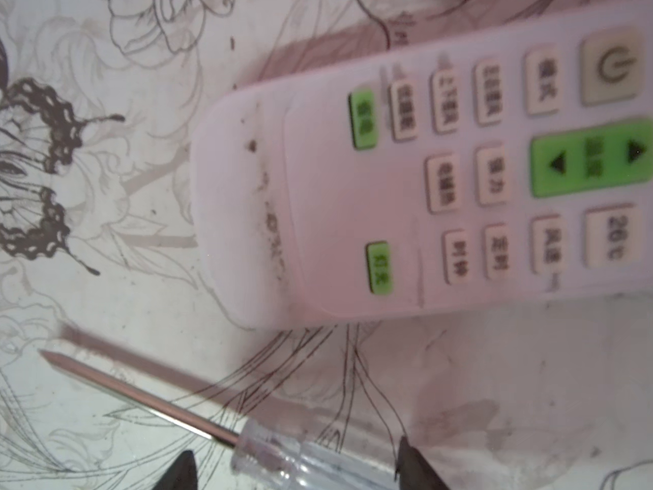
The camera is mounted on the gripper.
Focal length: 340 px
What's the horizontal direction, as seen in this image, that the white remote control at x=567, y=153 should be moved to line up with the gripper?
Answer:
Left
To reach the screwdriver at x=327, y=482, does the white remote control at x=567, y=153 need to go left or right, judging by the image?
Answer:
Left
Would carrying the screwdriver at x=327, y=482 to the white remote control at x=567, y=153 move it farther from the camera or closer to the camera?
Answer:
Closer
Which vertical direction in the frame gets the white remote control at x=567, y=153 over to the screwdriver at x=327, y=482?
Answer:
Down
